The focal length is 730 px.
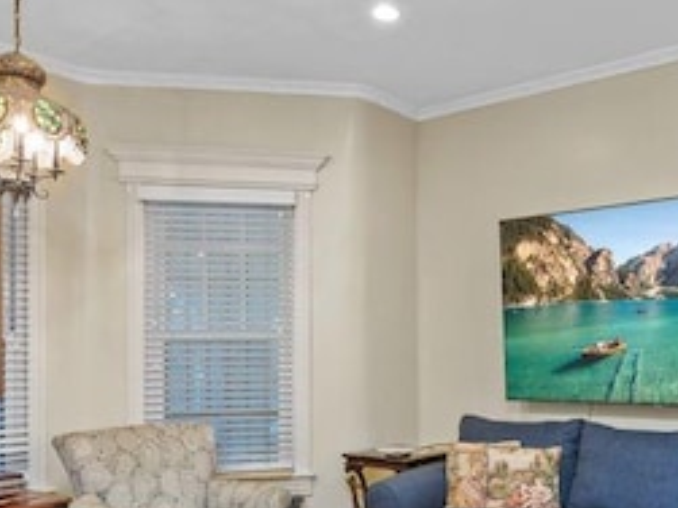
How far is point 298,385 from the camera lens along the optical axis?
4.30 meters

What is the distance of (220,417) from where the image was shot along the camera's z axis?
4.31m

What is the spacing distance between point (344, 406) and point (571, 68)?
2.27 m

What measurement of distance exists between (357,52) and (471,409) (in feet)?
6.83

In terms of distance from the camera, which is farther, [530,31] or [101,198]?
[101,198]

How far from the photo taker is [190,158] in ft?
14.4

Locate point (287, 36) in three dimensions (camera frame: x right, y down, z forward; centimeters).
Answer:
(-20, -103, 387)

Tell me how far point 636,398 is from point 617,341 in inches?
12.3

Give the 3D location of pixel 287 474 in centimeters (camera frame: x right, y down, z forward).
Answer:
(-28, 127, 422)

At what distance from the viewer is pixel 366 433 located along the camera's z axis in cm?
426

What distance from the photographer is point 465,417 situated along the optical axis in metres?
3.97

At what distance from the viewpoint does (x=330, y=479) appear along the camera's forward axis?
4217 millimetres

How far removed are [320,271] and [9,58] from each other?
5.99 feet

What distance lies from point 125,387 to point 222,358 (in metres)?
0.52

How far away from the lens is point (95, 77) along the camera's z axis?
14.6ft

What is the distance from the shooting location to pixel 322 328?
14.3 ft

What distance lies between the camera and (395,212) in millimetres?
4634

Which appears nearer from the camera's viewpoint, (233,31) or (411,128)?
(233,31)

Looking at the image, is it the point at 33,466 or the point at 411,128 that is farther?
the point at 411,128

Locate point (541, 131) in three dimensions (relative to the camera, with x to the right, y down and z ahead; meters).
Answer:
(1.16, -0.69, 4.15)

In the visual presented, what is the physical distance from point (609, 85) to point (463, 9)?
3.22 ft
